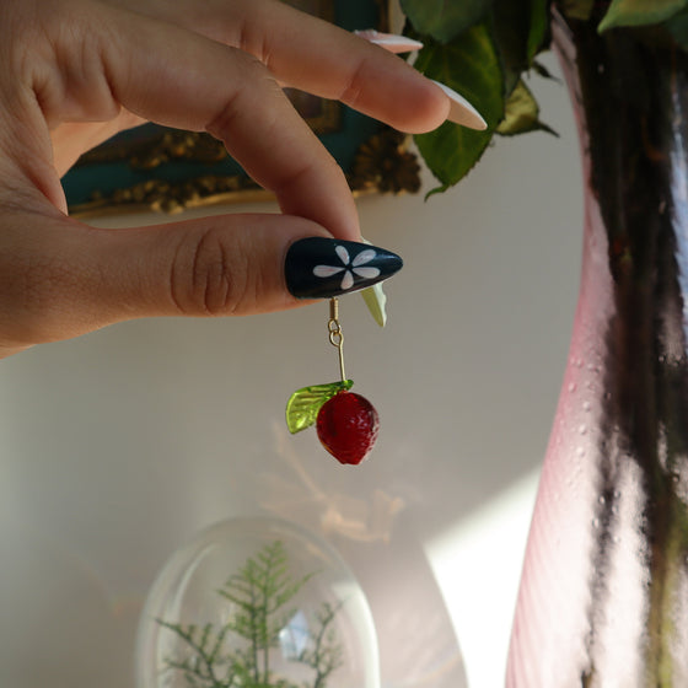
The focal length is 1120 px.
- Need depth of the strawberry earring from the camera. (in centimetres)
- approx. 20.8 cm
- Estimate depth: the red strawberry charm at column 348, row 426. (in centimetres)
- approx. 20.6 cm
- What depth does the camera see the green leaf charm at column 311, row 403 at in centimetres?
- approx. 21.7 cm
